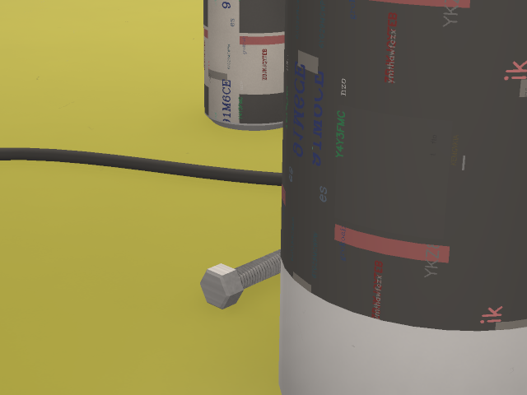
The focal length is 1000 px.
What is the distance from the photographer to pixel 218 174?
1.470ft

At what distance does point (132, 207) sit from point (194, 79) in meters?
0.225

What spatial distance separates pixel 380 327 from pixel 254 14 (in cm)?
28.8

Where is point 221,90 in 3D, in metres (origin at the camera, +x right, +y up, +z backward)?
(-0.022, 0.056, -0.519)

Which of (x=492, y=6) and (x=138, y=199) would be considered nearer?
(x=492, y=6)

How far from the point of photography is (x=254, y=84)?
0.512 m

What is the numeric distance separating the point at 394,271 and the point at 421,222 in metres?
0.015

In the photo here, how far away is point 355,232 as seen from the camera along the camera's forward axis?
0.777 ft

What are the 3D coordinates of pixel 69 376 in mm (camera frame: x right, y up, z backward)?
(-56, -52, -291)

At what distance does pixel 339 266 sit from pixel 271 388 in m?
0.060

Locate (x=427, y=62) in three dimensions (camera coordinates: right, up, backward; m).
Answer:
(0.035, 0.029, -0.215)

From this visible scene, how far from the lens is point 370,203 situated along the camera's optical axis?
0.761 ft

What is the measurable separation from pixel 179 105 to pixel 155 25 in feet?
0.799

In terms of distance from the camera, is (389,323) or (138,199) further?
(138,199)

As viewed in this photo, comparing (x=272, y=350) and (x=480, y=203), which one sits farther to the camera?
(x=272, y=350)

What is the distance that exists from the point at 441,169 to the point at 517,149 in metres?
0.017

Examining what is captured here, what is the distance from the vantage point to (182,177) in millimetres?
455

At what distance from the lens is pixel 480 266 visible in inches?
9.04

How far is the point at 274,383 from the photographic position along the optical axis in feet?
0.946

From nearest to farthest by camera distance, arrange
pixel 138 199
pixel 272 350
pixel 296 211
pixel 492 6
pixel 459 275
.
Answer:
pixel 492 6 → pixel 459 275 → pixel 296 211 → pixel 272 350 → pixel 138 199

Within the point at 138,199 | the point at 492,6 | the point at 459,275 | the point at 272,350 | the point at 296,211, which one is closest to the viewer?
the point at 492,6

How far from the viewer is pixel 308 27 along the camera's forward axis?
23.4 centimetres

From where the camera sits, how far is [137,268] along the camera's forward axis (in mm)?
362
